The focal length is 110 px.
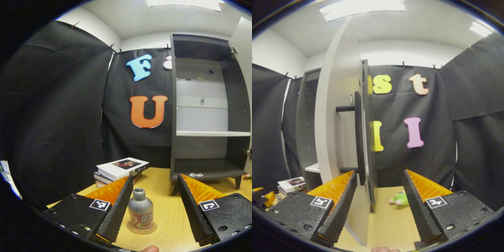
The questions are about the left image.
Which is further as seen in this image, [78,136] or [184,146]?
[78,136]

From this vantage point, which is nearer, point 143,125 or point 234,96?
point 234,96

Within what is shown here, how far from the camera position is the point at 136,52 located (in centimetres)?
103.2

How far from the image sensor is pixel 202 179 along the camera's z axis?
305mm

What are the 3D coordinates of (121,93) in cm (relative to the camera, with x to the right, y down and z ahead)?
(-5.0, -32.3, 94.2)

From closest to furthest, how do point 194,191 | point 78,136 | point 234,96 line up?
point 194,191 → point 234,96 → point 78,136

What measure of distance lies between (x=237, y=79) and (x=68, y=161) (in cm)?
124.5

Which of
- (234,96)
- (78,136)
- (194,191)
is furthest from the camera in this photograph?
(78,136)

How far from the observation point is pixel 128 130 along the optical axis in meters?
0.876

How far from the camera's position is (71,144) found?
789mm

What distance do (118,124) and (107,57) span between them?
829 mm

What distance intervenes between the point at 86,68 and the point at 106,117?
551 millimetres

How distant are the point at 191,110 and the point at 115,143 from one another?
655mm

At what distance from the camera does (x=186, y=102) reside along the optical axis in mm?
582

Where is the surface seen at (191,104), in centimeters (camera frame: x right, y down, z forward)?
(37.8, -15.0, 56.9)

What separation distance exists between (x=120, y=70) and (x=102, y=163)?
100.1cm

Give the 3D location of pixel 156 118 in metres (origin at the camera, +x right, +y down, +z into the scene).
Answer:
(0.219, -0.060, 0.793)

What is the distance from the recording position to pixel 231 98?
41.3 cm

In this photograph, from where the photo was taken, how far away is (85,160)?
0.847m

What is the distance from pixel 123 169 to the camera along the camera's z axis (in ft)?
1.671

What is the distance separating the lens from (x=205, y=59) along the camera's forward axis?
1.726 feet

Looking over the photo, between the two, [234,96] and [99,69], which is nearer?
[234,96]

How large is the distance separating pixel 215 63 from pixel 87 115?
108.2 centimetres
